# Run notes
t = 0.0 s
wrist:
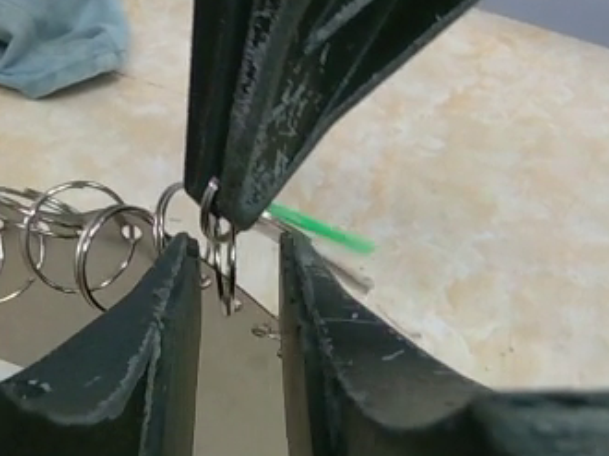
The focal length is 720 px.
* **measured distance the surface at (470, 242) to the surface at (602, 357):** 3.4 inches
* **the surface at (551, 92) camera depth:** 20.9 inches
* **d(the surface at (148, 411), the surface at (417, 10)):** 4.0 inches
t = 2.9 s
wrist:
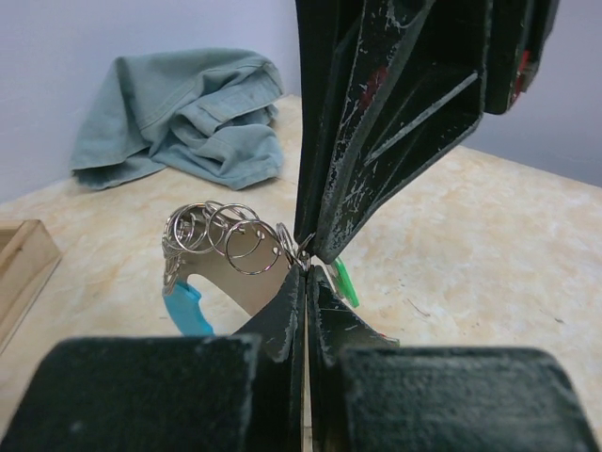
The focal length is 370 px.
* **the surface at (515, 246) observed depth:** 16.2 inches
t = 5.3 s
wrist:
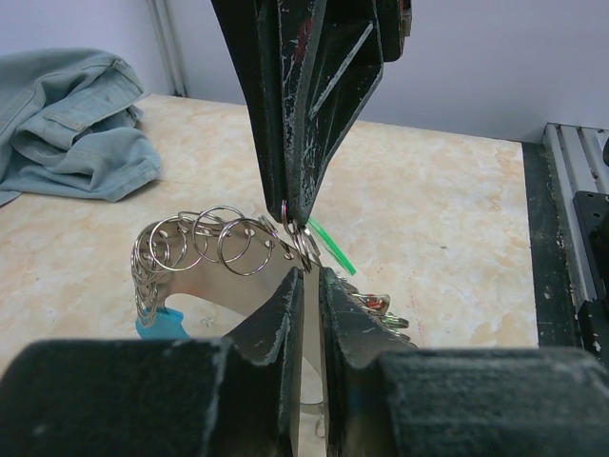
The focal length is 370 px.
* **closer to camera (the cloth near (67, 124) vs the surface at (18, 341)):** the surface at (18, 341)
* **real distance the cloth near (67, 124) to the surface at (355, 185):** 15.2 inches
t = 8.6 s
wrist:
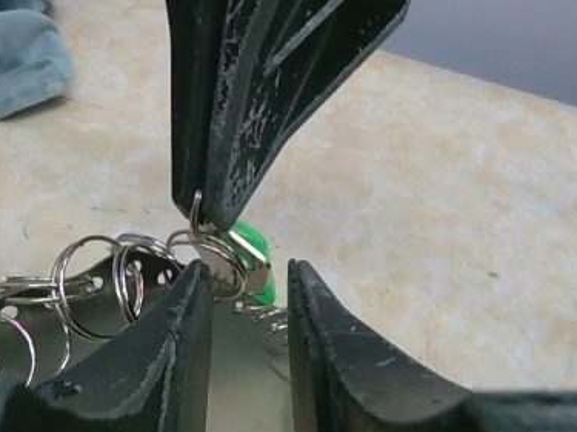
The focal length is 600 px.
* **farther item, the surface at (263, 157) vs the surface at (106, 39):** the surface at (106, 39)
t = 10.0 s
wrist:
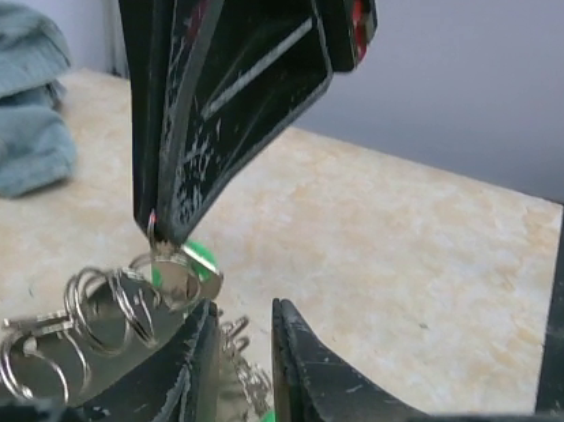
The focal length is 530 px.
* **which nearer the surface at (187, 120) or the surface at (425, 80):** the surface at (187, 120)
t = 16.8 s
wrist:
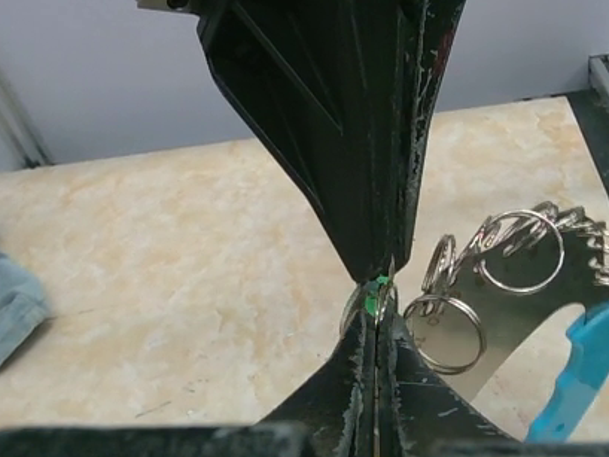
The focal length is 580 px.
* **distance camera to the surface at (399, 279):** 17.1 inches
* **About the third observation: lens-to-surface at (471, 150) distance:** 21.6 inches
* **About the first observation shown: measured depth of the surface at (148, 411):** 3.1 inches
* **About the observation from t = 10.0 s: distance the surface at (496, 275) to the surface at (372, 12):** 14.5 inches
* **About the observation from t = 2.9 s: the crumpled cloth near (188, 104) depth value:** 22.2 inches
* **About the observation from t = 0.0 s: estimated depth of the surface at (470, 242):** 16.0 inches
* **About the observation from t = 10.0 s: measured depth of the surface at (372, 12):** 6.9 inches
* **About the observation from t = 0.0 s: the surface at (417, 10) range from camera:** 5.8 inches
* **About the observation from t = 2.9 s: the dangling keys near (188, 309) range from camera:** 7.3 inches
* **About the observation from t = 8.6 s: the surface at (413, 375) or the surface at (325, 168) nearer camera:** the surface at (413, 375)
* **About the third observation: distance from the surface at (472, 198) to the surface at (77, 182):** 19.7 inches
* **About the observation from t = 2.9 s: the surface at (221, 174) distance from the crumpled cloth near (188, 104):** 5.5 inches
